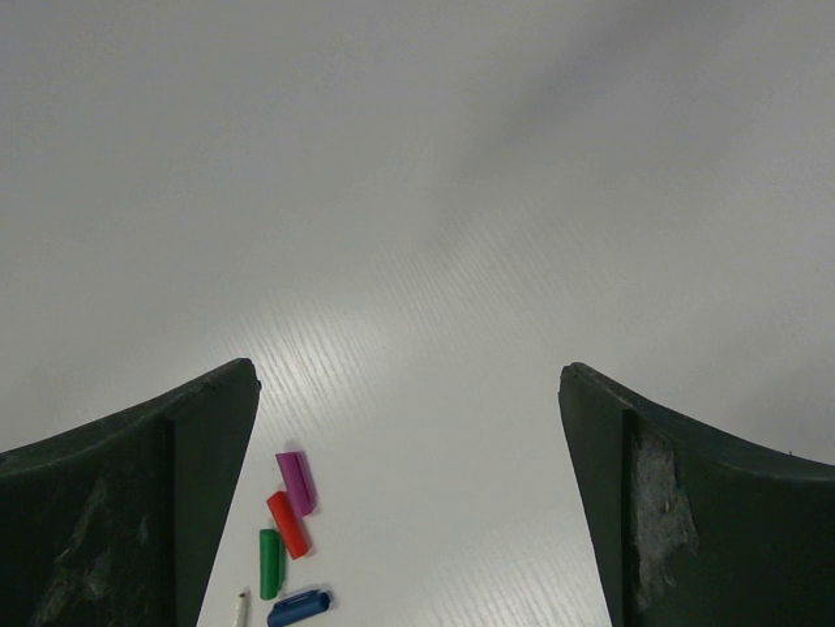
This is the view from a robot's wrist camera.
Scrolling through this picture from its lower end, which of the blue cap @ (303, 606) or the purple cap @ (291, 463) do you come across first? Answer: the blue cap
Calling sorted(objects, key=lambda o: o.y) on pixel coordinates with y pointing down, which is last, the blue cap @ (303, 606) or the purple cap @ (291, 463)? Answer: the blue cap
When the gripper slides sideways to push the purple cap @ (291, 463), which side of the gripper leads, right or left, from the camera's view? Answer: left
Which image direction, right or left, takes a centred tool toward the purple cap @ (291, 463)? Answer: left
